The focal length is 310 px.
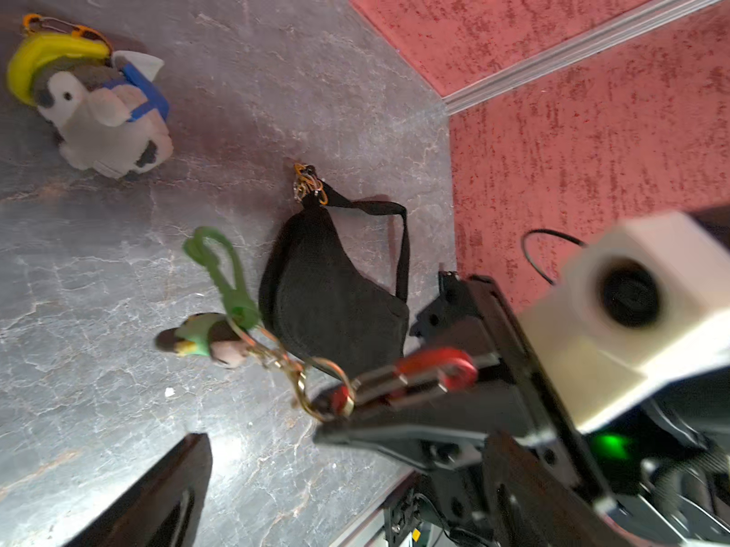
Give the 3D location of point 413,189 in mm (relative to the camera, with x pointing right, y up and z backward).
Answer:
(92, 154, -610)

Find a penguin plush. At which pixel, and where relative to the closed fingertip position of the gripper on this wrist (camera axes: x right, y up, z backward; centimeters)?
[100,108], offset (-15.4, 14.3, -8.0)

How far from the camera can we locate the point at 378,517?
0.453 m

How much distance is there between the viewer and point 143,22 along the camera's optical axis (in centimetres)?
24.6

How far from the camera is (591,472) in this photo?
0.126m

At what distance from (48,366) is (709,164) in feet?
2.995

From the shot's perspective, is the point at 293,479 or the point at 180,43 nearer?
the point at 180,43

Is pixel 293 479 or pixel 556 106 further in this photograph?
pixel 556 106

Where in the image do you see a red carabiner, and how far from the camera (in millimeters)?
(427,371), 129 millimeters

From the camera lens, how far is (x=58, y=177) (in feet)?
0.650

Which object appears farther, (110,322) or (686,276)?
(110,322)

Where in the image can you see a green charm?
[218,279]

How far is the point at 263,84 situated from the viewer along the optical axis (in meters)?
0.341

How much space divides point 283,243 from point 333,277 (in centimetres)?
7.4

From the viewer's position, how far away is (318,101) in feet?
1.349

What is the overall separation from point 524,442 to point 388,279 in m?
0.401

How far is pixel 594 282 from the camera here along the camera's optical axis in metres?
0.107

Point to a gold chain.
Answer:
(290, 368)

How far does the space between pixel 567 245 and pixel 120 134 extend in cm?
76.9

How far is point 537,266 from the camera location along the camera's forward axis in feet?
2.350

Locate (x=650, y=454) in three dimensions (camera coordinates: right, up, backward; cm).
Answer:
(16.3, -9.8, -18.8)
